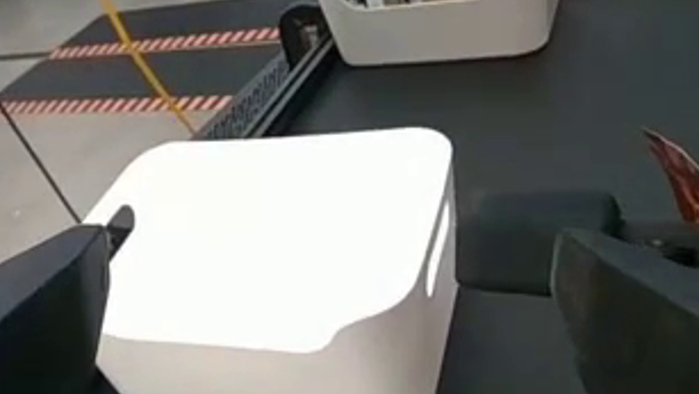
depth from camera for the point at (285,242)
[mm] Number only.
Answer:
416
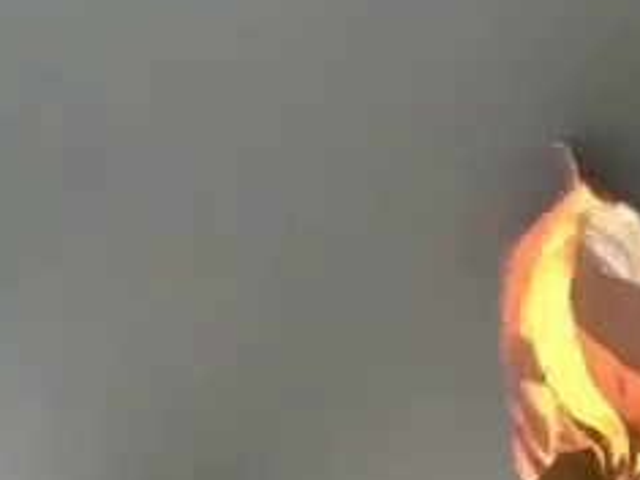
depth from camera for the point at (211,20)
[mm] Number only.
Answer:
175
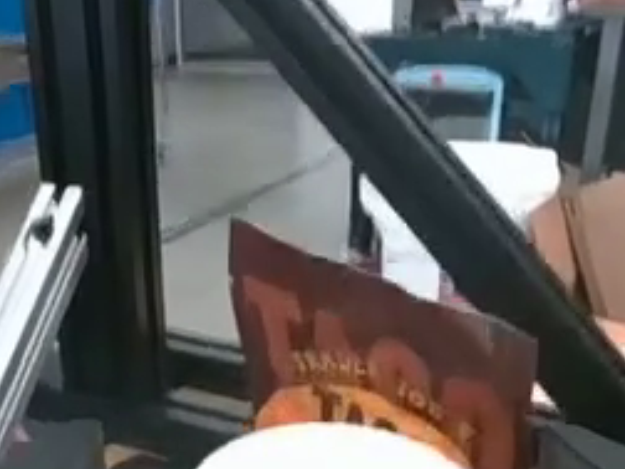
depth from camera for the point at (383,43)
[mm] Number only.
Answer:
2409
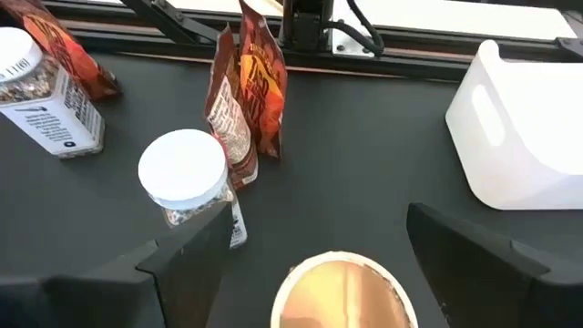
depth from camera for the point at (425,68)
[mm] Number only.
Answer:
351
